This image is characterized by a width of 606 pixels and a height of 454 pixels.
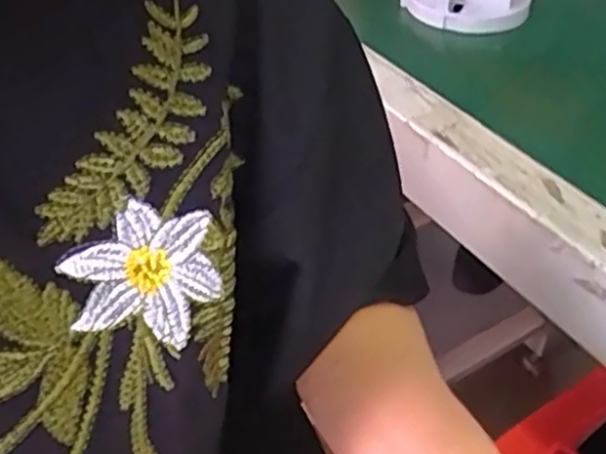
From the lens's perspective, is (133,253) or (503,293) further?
(503,293)

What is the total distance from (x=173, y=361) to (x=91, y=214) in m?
0.05

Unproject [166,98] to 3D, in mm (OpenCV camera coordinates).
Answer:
(-39, -37, 203)

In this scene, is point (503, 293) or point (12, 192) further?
point (503, 293)

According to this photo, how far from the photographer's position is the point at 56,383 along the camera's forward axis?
0.660ft

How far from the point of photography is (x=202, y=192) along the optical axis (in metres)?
0.21

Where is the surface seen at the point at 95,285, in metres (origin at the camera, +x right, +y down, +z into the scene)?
(-0.060, 0.017, 0.205)

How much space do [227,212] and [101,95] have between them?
51mm

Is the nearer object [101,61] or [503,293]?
[101,61]

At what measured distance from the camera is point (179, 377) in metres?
0.22

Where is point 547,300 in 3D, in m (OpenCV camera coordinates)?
(0.140, 0.042, 0.396)

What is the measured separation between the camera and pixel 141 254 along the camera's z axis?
21.0 centimetres

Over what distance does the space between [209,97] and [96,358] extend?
0.273ft

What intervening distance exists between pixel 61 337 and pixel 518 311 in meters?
1.00

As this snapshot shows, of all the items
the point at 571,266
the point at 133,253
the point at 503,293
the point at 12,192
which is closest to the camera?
the point at 12,192

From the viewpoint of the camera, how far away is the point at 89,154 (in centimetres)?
19.8

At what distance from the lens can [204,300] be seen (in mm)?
220

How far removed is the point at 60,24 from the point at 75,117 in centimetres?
2.6

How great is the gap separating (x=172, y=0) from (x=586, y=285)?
0.880ft

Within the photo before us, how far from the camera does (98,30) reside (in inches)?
7.77

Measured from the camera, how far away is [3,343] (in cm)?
19.1

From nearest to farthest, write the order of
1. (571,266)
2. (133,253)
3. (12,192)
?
1. (12,192)
2. (133,253)
3. (571,266)

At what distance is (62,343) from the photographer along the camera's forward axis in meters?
0.20
